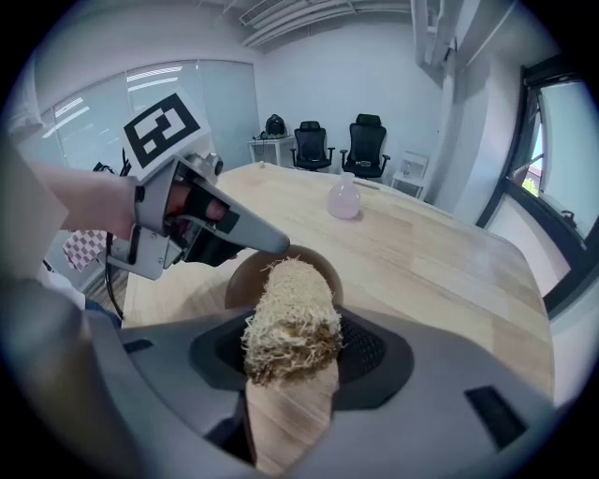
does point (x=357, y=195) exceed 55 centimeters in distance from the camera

no

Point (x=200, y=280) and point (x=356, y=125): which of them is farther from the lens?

point (x=356, y=125)

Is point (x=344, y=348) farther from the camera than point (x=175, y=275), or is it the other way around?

point (x=175, y=275)

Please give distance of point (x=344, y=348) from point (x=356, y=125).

about 245.3 centimeters

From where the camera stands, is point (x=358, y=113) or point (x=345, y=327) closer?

point (x=345, y=327)

